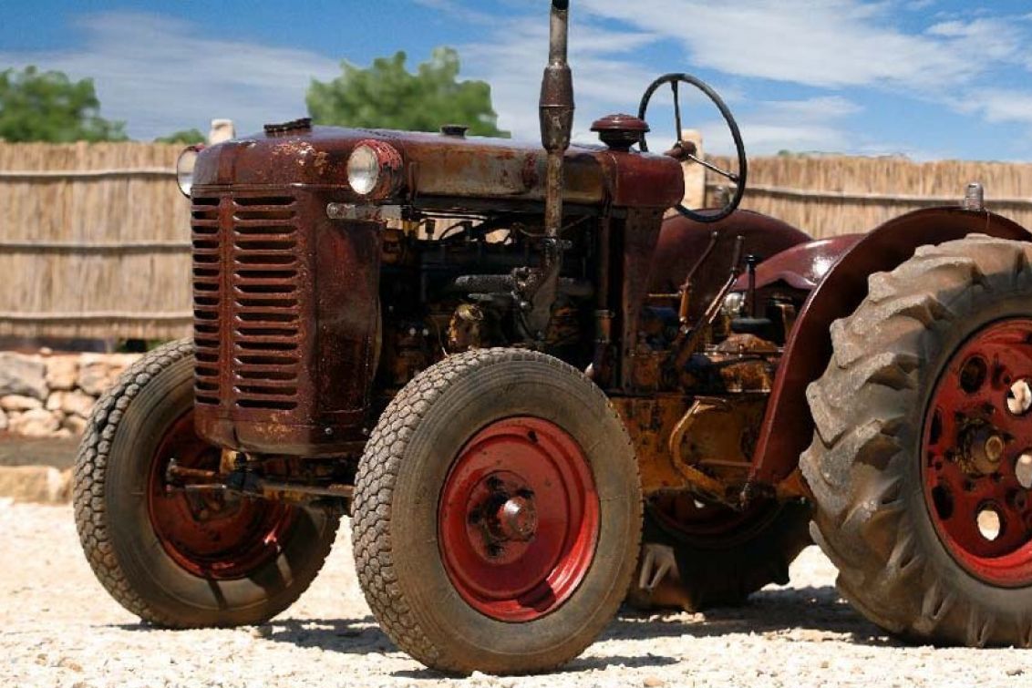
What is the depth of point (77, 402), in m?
18.625
